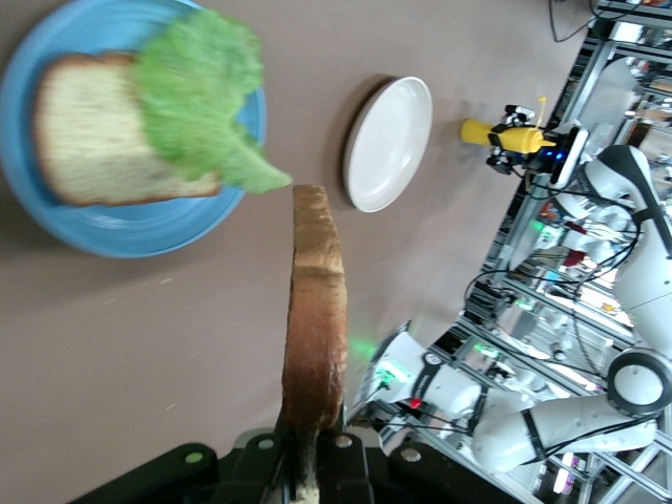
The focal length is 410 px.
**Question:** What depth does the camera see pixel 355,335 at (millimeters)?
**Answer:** Approximately 909 millimeters.

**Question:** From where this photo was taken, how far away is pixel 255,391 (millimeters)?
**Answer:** Approximately 666 millimeters.

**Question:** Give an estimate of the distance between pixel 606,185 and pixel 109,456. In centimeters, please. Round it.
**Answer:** Approximately 98 centimeters.

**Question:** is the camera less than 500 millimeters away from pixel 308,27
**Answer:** Yep.

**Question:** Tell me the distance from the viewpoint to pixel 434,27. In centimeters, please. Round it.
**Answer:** Approximately 59 centimeters.

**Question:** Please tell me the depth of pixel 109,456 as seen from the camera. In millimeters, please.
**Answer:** Approximately 465 millimeters.

